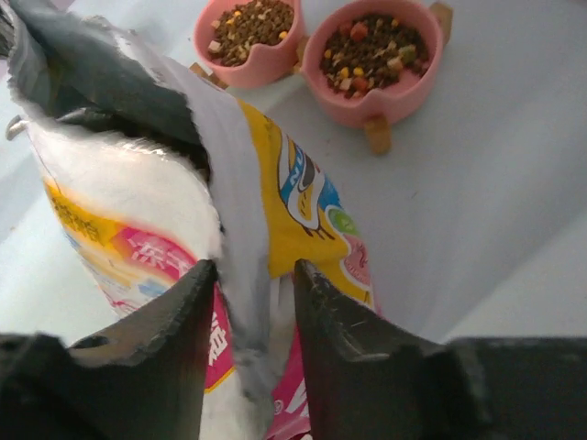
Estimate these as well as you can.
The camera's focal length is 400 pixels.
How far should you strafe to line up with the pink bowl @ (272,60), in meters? right: 0.018 meters
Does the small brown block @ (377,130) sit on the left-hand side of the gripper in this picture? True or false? false
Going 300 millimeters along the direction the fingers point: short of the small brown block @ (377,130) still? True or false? false
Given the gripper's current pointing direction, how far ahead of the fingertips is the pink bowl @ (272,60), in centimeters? approximately 31.6 centimeters
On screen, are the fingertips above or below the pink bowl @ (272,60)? below
